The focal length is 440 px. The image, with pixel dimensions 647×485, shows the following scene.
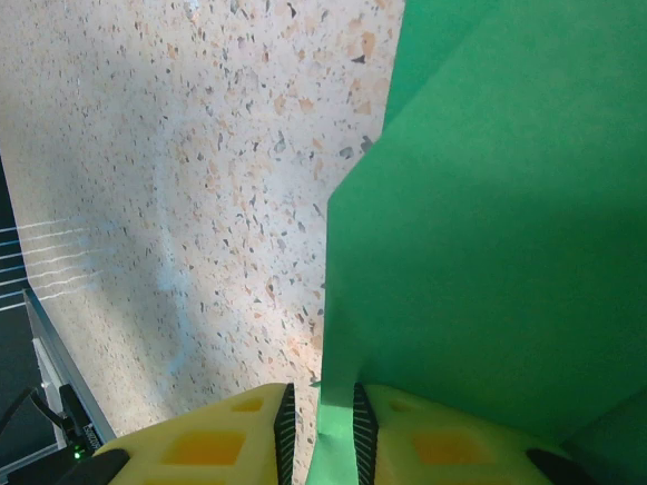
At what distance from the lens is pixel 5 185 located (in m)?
0.538

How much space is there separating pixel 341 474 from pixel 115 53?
0.163 meters

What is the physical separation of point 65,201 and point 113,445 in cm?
26.4

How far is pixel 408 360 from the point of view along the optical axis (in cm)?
7.8

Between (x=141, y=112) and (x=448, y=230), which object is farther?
(x=141, y=112)

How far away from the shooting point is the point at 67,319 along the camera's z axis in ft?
1.232

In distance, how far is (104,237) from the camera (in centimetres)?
23.0

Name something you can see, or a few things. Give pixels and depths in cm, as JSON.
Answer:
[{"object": "green paper", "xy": [507, 227], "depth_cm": 6.0}]

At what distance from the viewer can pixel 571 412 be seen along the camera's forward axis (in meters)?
0.059

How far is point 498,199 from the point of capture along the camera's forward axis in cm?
6.0

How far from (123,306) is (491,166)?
0.219 meters

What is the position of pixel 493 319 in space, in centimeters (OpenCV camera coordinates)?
(2.5, 1.1, 6.4)

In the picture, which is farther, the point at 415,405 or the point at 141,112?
the point at 141,112

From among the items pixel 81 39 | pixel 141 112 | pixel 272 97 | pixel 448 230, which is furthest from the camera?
pixel 81 39

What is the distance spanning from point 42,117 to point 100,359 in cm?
16.9

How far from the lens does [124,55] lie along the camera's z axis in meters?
0.157

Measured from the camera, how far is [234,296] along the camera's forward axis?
133 mm

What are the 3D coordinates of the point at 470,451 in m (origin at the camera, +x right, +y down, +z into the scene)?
(0.023, 0.032, 0.067)
